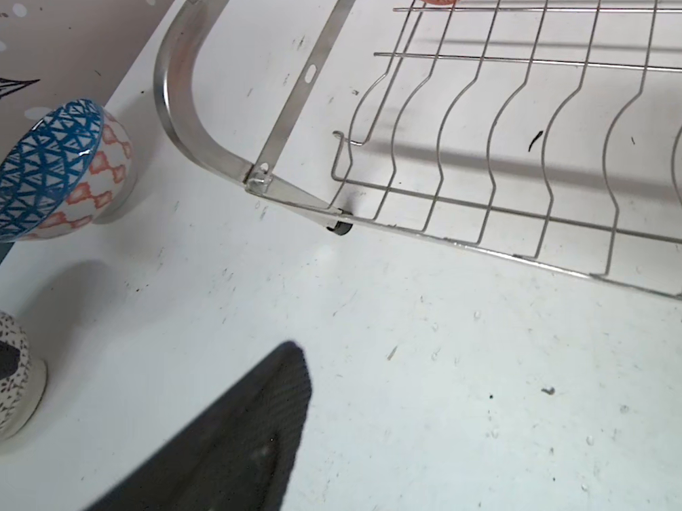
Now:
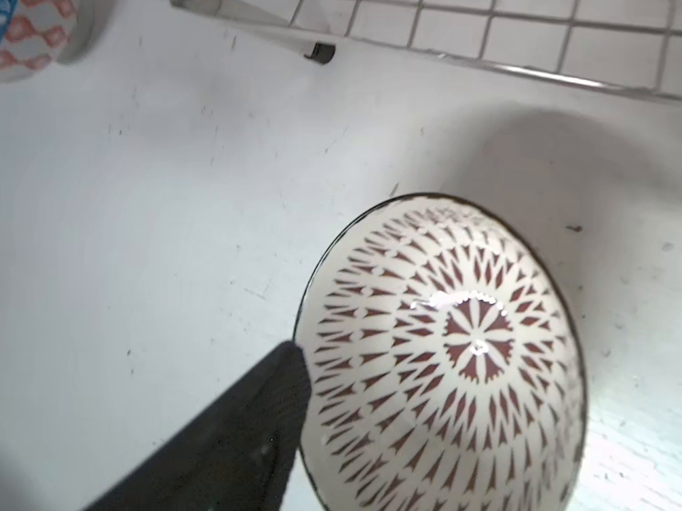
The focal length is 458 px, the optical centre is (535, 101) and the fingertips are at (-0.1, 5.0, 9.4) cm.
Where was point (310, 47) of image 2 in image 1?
[333, 222]
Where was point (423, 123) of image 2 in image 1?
[423, 293]
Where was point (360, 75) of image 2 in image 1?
[374, 249]
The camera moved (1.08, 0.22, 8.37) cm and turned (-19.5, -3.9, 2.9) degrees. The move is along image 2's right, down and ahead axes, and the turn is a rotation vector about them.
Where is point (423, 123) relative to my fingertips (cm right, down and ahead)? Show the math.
Match in image 1: (423, 293)
Lens distortion: small
Without the rotation = (423, 293) rotated by (19.5, 3.9, -2.9) degrees = (468, 130)
Shift in x = 468 − 423 = 45 px
Pixels from centre = 468 − 535 = -67 px
Depth = (focal length × move right − pixels from centre × move ahead) / shift = (458 × 1.08 − (-67) × 8.37) / 45 = (494.64 − (-560.79)) / 45 = 1055.43 / 45 = 23.5 cm
Right of the camera = (x − centre x) × depth / focal length = (423 − 535) × 23.5 / 458 = -5.7 cm
Down from the camera = (y − centre y) × depth / focal length = (123 − 101) × 23.5 / 458 = 1.1 cm
Offset = (right, down, depth) − fingertips = (-5.7, 1.1, 23.5) − (-0.1, 5.0, 9.4) = (-5.6, -3.9, 14.1) cm
Between the fingers? no
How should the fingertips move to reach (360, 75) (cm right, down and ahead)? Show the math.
Match in image 1: (374, 249)
Lens distortion: small
Without the rotation = (374, 249) rotated by (19.5, 3.9, -2.9) degrees = (419, 94)
Shift in x = 419 − 360 = 59 px
Pixels from centre = 419 − 535 = -116 px
Depth = (focal length × move right − pixels from centre × move ahead) / shift = (458 × 1.08 − (-116) × 8.37) / 59 = (494.64 − (-970.92)) / 59 = 1465.56 / 59 = 24.8 cm
Right of the camera = (x − centre x) × depth / focal length = (360 − 535) × 24.8 / 458 = -9.5 cm
Down from the camera = (y − centre y) × depth / focal length = (75 − 101) × 24.8 / 458 = -1.4 cm
Offset = (right, down, depth) − fingertips = (-9.5, -1.4, 24.8) − (-0.1, 5.0, 9.4) = (-9.4, -6.4, 15.4) cm
Between the fingers? no
